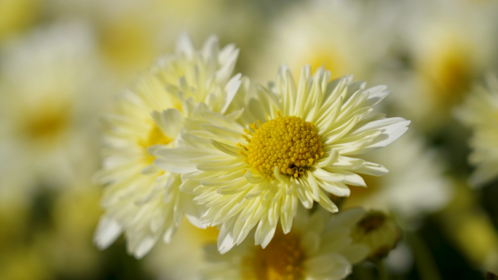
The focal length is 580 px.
[request] What distance separates the flower disc florets located at (283,146) from the camera?
(a) 257 mm
(b) 171 mm
(c) 114 mm
(d) 76 mm
[reply] (c) 114 mm
[request] What's the distance to the white chrysanthemum flower located at (282,153) from the camera position?
(a) 114 mm
(b) 194 mm
(c) 68 mm
(d) 328 mm
[reply] (a) 114 mm
[request] Find the distance between the chrysanthemum bud and the camera.
(a) 267 mm
(b) 123 mm
(c) 56 mm
[reply] (b) 123 mm
[request] Tell me the distance from the viewpoint to point (126,153).
(a) 39 mm
(b) 131 mm
(c) 239 mm
(d) 72 mm
[reply] (b) 131 mm
[request] Depth to point (188,182), please.
(a) 58 mm
(b) 113 mm
[reply] (b) 113 mm
[request] What's the camera depth reading for point (270,183)?
(a) 26 mm
(b) 113 mm
(c) 54 mm
(d) 236 mm
[reply] (b) 113 mm
